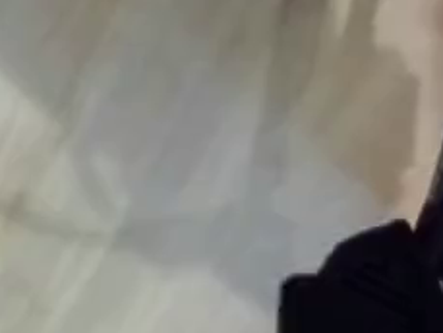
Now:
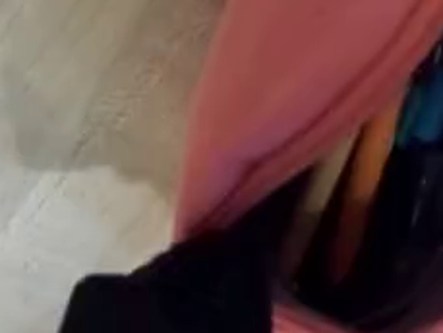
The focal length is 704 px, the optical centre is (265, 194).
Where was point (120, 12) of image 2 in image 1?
[361, 48]
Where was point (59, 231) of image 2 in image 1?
[313, 234]
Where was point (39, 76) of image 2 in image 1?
[302, 104]
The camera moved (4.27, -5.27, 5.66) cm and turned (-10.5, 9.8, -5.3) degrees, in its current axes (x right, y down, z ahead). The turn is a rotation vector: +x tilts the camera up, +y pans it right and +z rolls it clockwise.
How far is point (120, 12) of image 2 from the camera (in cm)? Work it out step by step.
Same point in image 1: (361, 48)
Lens distortion: small
Corrected for the turn = (361, 48) rotated by (10.5, -9.8, 5.3) degrees = (262, -87)
Disparity in x = 262 − 120 = 142 px
Pixels from centre = 262 − 265 = -3 px
Depth = (focal length × move right − pixels from centre × move ahead) ÷ disparity = (704 × 4.27 − (-3) × 5.66) ÷ 142 = (3006.08 − (-16.98)) ÷ 142 = 3023.06 ÷ 142 = 21.3 cm
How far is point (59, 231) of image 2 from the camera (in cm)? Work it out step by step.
Same point in image 1: (313, 234)
Lens distortion: small
Corrected for the turn = (313, 234) rotated by (10.5, -9.8, 5.3) degrees = (194, 103)
Disparity in x = 194 − 59 = 135 px
Pixels from centre = 194 − 265 = -71 px
Depth = (focal length × move right − pixels from centre × move ahead) ÷ disparity = (704 × 4.27 − (-71) × 5.66) ÷ 135 = (3006.08 − (-401.86)) ÷ 135 = 3407.94 ÷ 135 = 25.2 cm
